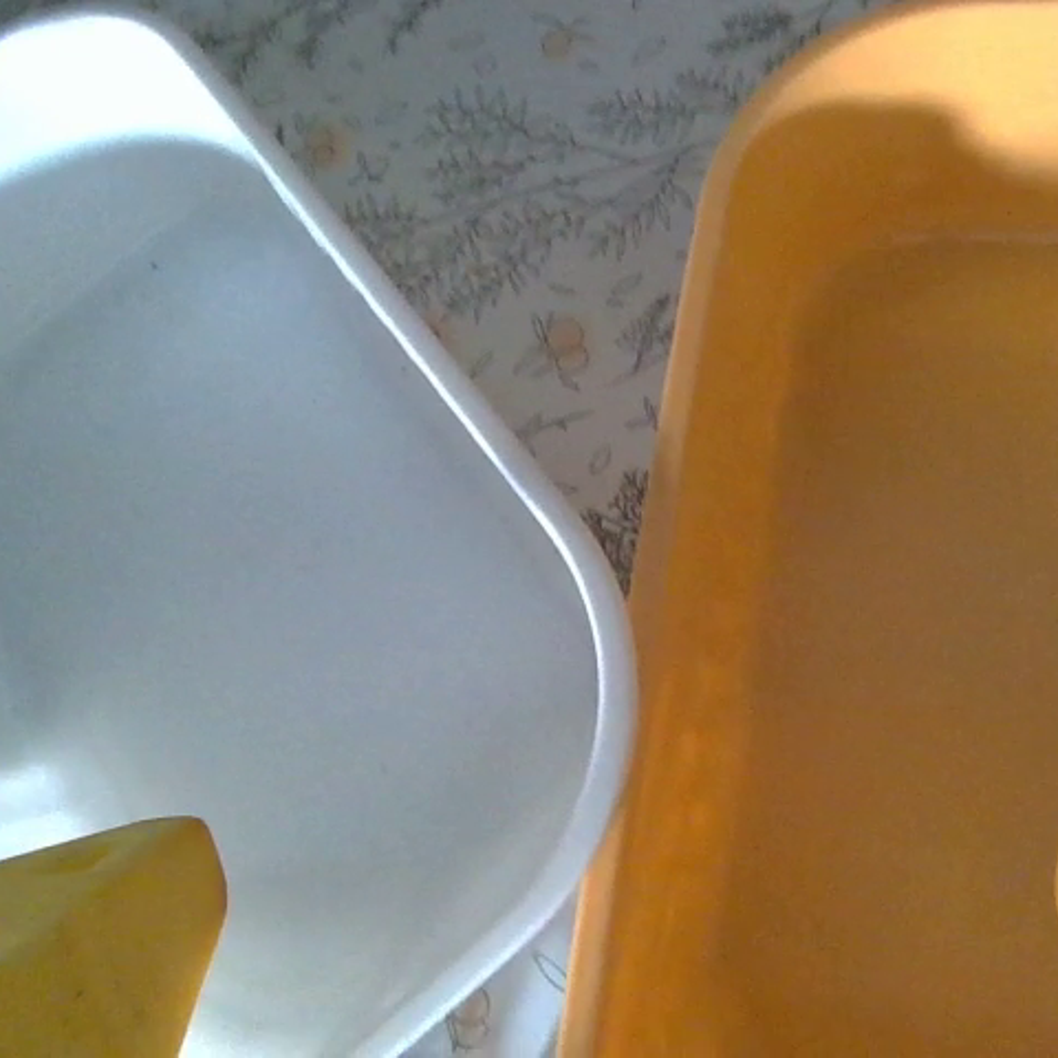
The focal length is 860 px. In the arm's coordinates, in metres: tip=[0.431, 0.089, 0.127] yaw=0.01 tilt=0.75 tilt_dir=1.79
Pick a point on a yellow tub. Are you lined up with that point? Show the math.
Yellow tub: pixel (984, 556)
Going straight down, the gripper lands at: (726, 821)
Error right in the picture ≈ 0.062 m
Error up in the picture ≈ 0.056 m
Picture right, in the arm's axes = (cos(yaw), sin(yaw)) = (cos(0.01), sin(0.01)) = (1.000, 0.010)
Picture up, in the arm's axes = (-sin(yaw), cos(yaw)) = (-0.010, 1.000)
Move = error right × picture right + error up × picture up = 0.062 × (1.000, 0.010) + 0.056 × (-0.010, 1.000) = (0.061, 0.057) m
Goal = tip + move = (0.431, 0.089) + (0.061, 0.057) = (0.492, 0.146) m
Length of the move = √(0.061² + 0.057²) = 0.083 m
Lined up (within 0.02 m)? 0.083 ≥ 0.02, so no
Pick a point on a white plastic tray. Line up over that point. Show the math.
White plastic tray: pixel (254, 583)
Going straight down, the gripper lands at: (726, 821)
Error right in the picture ≈ -0.122 m
Error up in the picture ≈ 0.061 m
Picture right, in the arm's axes = (cos(yaw), sin(yaw)) = (cos(0.01), sin(0.01)) = (1.000, 0.010)
Picture up, in the arm's axes = (-sin(yaw), cos(yaw)) = (-0.010, 1.000)
Move = error right × picture right + error up × picture up = -0.122 × (1.000, 0.010) + 0.061 × (-0.010, 1.000) = (-0.123, 0.060) m
Goal = tip + move = (0.431, 0.089) + (-0.123, 0.060) = (0.308, 0.149) m
Length of the move = √((-0.123)² + 0.060²) = 0.137 m
Lined up already (within 0.02 m)? 0.137 ≥ 0.02, so no
